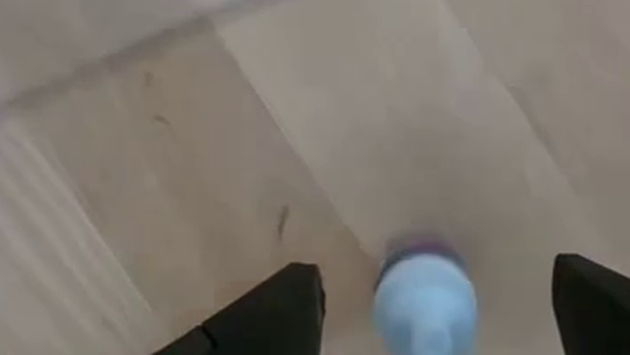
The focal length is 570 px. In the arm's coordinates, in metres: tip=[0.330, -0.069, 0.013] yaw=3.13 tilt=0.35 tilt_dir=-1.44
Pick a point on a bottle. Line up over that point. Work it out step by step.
Bottle: pixel (423, 292)
Going straight down, the gripper lands at: (437, 272)
Gap right in the image ~ -0.003 m
Gap up in the image ~ -0.004 m
Image right, in the arm's axes = (cos(yaw), sin(yaw)) = (cos(3.13), sin(3.13)) = (-1.000, 0.012)
Image up, in the arm's axes = (-sin(yaw), cos(yaw)) = (-0.012, -1.000)
Move = gap right * image right + gap up * image up = -0.003 * (-1.000, 0.012) + (-0.004) * (-0.012, -1.000) = (0.003, 0.004) m
New position = tip + move = (0.330, -0.069) + (0.003, 0.004) = (0.333, -0.065) m
Distance to move = sqrt(0.003**2 + 0.004**2) = 0.005 m
Lined up before moving (within 0.02 m)? 0.005 < 0.02, so yes
